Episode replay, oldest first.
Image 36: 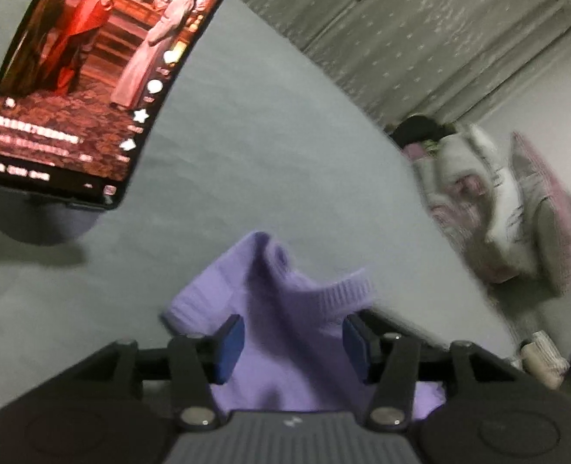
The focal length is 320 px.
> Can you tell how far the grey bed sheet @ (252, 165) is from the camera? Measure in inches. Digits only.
12.7
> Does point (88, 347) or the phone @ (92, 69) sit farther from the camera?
point (88, 347)
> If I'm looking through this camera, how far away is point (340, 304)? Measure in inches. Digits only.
6.7
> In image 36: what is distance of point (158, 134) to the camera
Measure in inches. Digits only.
9.6
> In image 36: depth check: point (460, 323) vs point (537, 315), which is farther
point (537, 315)
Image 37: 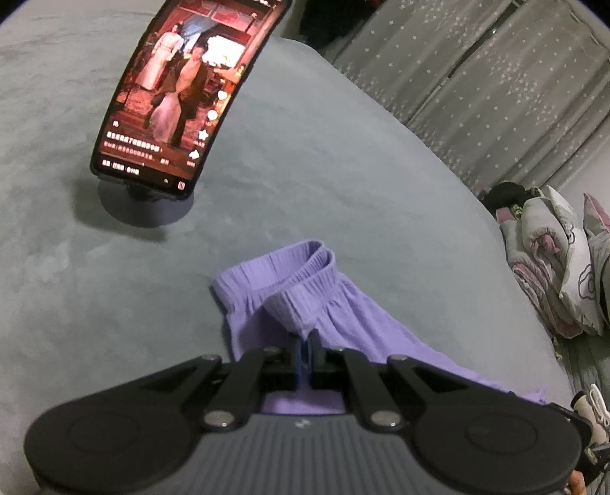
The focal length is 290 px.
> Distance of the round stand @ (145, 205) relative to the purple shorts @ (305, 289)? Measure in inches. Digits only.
5.3
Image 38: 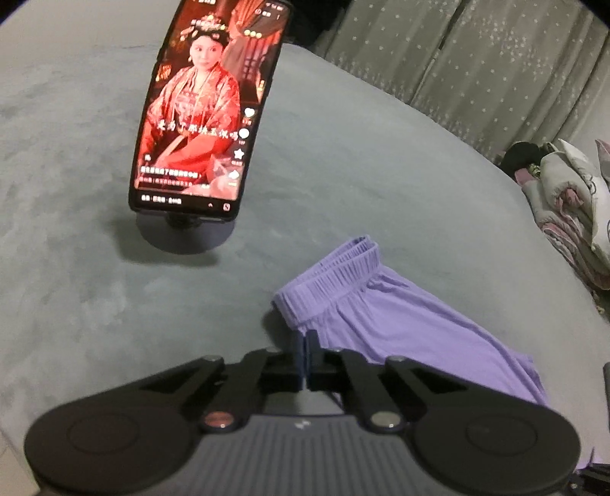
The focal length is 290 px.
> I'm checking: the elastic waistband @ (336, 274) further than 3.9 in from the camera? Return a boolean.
true
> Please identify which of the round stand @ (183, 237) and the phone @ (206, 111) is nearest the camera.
phone
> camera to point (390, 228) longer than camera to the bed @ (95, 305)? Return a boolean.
true
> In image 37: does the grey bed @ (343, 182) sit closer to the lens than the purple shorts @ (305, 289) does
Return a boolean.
false
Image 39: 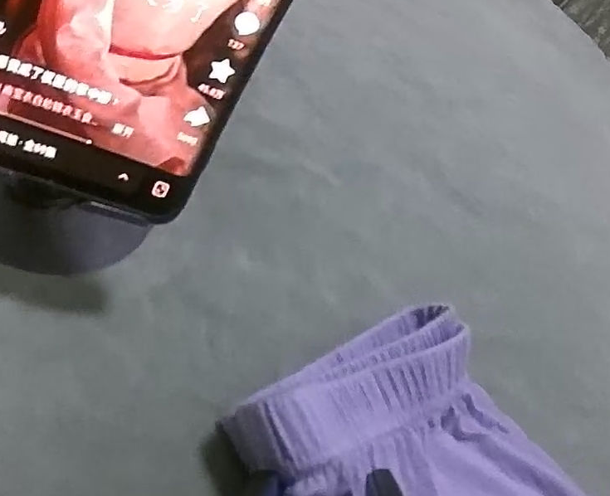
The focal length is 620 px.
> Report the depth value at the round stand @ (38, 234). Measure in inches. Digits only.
6.8
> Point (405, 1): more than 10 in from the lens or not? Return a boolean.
true
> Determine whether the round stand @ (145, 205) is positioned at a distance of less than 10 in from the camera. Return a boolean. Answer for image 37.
true
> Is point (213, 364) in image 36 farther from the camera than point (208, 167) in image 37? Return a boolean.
false
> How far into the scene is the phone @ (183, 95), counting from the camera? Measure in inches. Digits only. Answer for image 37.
5.4
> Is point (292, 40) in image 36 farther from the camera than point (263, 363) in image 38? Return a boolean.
true
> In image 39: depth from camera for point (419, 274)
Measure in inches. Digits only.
10.7
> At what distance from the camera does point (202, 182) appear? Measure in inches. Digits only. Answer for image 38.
6.5
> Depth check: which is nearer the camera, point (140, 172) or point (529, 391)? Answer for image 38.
point (140, 172)
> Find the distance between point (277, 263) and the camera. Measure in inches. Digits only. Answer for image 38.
8.6
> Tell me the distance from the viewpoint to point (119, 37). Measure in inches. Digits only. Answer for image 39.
5.3
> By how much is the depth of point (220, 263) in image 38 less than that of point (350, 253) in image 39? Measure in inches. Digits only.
2.1
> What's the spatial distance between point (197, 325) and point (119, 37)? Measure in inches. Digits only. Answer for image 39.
3.5
